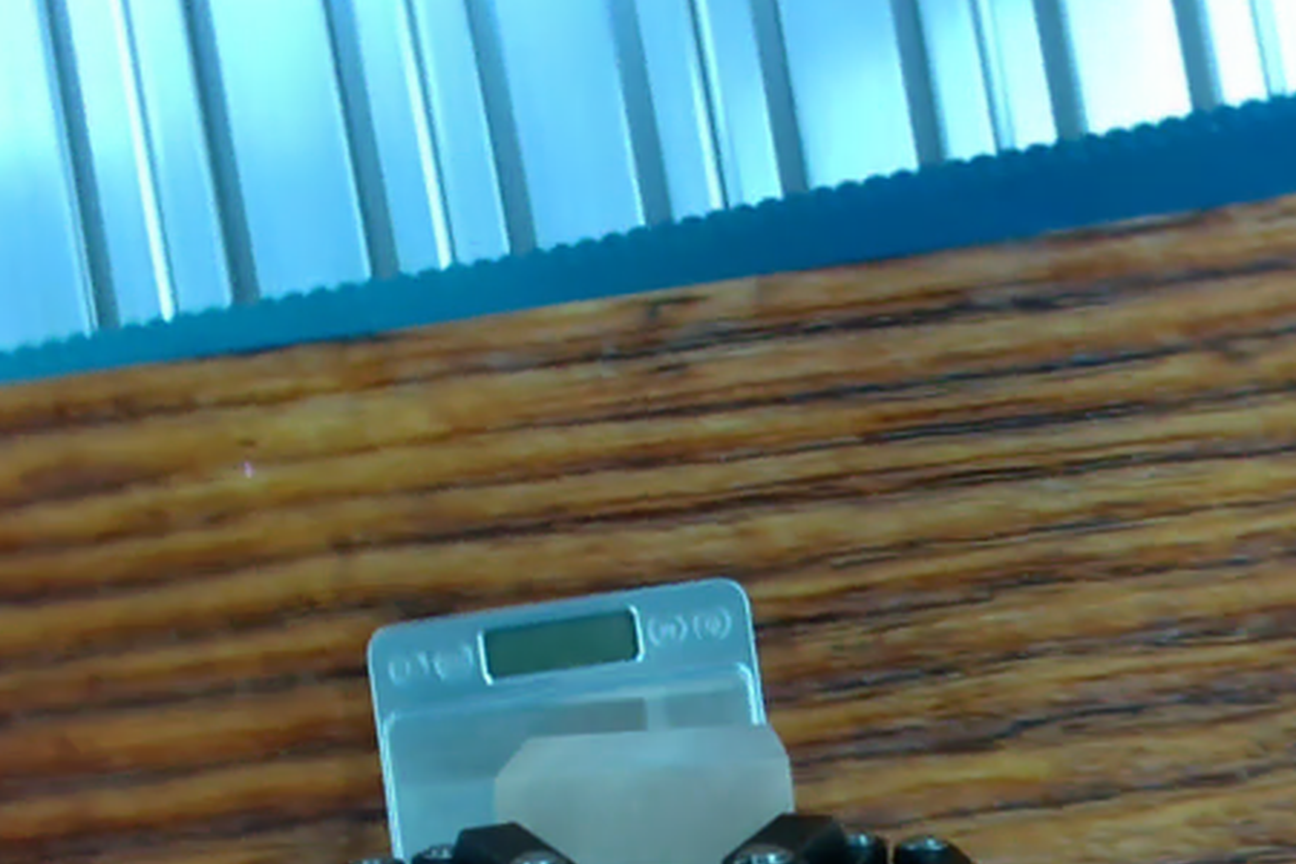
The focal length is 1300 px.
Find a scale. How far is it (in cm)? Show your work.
Position in the image: (606, 663)
Edge pixels: (380, 743), (759, 688)
Size in the image = sqrt((759 - 380)^2 + (743 - 688)^2) = 383 px
Actual size: about 10.5 cm
Depth = focal length * actual size / size in the image = 1300 * 10.5 / 383 = 35.6 cm
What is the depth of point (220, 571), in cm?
36.7
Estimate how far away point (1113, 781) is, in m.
0.370
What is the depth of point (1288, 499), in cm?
37.1
